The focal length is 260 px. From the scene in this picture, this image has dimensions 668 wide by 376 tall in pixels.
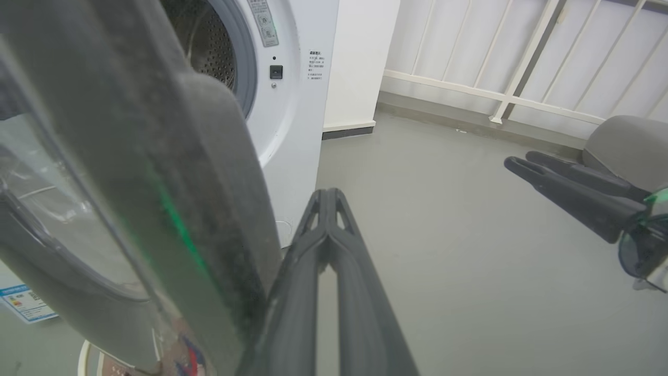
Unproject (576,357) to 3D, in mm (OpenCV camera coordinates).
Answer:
(604, 436, 584)

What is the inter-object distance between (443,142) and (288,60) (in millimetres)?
1264

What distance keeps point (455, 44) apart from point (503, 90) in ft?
1.426

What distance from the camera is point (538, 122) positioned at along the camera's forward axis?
167.7cm

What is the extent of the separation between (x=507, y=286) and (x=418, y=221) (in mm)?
318

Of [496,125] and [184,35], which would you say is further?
[496,125]

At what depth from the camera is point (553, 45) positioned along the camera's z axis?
1403 millimetres

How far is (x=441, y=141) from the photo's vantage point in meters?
1.481

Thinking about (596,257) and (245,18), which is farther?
(596,257)

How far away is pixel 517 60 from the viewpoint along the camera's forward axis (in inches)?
59.64

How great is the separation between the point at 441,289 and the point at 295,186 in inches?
19.37

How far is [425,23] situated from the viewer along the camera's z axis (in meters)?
1.578

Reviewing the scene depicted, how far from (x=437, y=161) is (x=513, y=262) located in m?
0.592

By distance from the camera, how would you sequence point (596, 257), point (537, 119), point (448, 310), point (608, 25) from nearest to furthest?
point (448, 310) < point (596, 257) < point (608, 25) < point (537, 119)

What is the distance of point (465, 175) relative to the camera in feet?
3.965

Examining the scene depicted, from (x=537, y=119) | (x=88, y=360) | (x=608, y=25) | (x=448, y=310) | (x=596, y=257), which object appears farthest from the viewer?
(x=537, y=119)

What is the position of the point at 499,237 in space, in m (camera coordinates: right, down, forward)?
(0.596, 0.205, 0.895)

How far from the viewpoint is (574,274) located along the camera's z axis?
795 mm

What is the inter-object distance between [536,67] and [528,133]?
408mm

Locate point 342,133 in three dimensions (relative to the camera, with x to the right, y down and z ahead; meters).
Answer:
(0.058, -0.244, 1.344)

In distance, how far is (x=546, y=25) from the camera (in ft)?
4.431

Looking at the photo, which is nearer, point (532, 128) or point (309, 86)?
point (309, 86)

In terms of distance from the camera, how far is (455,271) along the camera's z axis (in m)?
0.755
